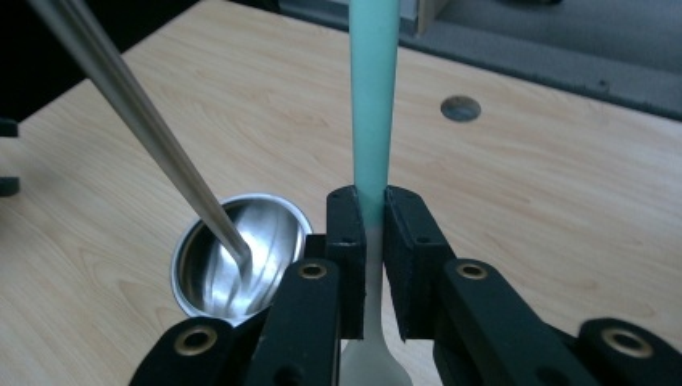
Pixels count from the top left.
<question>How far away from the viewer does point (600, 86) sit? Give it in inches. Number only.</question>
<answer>50.7</answer>
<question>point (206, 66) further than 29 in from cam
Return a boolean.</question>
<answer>false</answer>
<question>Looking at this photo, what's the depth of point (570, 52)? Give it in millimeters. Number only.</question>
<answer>1412</answer>
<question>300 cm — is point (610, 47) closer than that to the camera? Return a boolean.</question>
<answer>true</answer>
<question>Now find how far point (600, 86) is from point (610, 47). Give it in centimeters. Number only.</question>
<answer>26.0</answer>
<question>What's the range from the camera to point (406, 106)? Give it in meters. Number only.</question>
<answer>0.454</answer>
